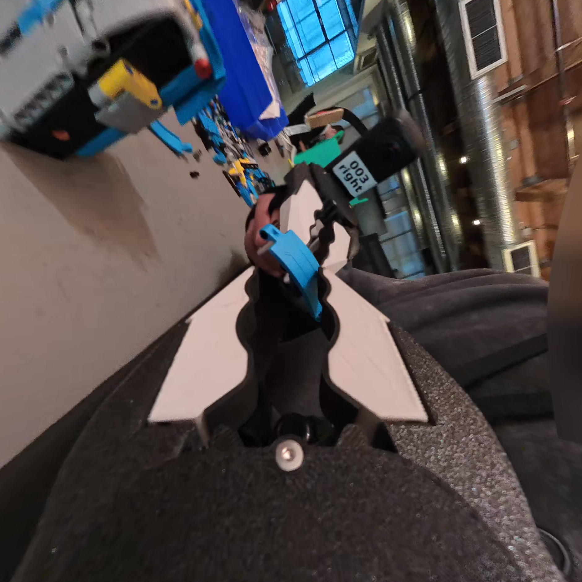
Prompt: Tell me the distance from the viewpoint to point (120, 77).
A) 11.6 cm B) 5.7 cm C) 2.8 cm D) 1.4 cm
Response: A

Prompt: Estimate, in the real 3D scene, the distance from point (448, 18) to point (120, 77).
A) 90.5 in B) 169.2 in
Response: B

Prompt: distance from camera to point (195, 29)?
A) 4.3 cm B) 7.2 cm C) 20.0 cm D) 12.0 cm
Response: D

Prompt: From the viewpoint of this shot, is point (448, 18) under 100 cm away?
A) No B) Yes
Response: A

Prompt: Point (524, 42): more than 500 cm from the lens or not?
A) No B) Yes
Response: A

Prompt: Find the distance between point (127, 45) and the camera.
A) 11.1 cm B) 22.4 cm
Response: A

